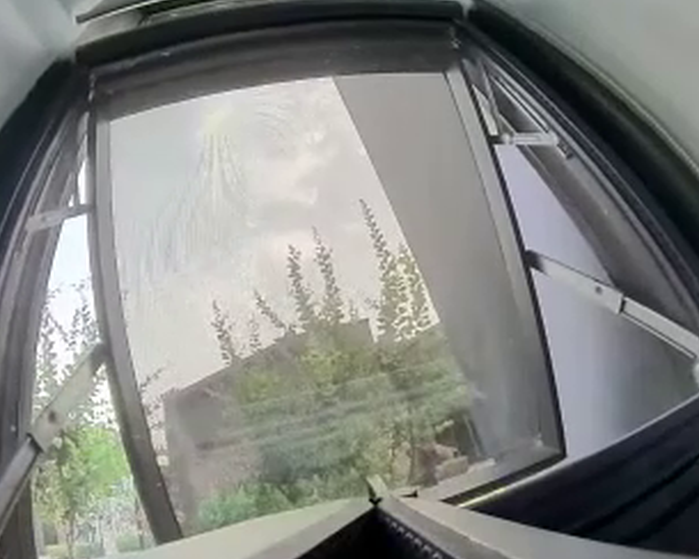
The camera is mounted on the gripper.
Q1. Is the distance from the camera to point (597, 422) greater than the distance to point (638, 276)? Yes or no?
A1. Yes.

Q2. Is the distance from the camera to point (260, 422) greater than the distance to point (317, 168)? Yes or no?
A2. No.

Q3. Depth of point (629, 379) from the viewer, in millimetres? Roughly is fine.
A3. 417 millimetres.

Q4. I'd like to know the distance between point (193, 198) and point (629, 379). Report lengths in millimetres. Roughly is fine.
A4. 731 millimetres.

Q5. What's the spatial distance between point (638, 276) and point (264, 234), in millimetres? Roughly is fine.
A5. 521 millimetres.

Q6. How far back from the lens is point (264, 234), in millimetres? Roughly is fine.
A6. 535 millimetres.

Q7. What is the depth value of point (193, 198), in millimetres? Roughly is fine.
A7. 525 millimetres.

Q8. Please estimate how far point (317, 168) lies from point (597, 422). Report lengths in millimetres. Roughly is fine.
A8. 643 millimetres.

